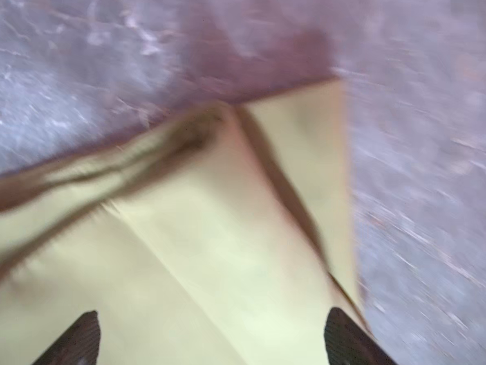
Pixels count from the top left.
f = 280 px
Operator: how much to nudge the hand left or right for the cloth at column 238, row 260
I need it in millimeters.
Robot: right by 13
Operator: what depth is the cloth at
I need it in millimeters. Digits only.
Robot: 142
